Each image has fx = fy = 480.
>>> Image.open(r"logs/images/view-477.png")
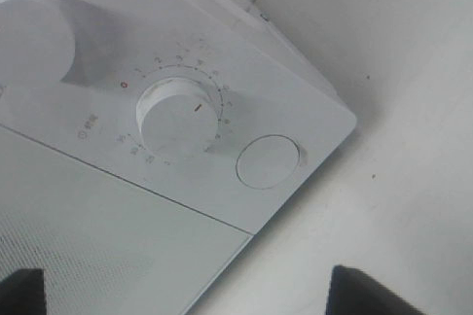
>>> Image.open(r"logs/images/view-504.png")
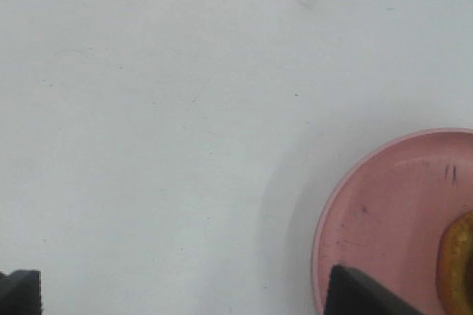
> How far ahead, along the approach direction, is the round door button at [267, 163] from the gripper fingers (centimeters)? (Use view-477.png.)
14.7
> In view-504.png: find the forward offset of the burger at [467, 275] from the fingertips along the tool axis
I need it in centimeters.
16.8
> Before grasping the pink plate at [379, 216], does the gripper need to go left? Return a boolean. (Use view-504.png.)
False
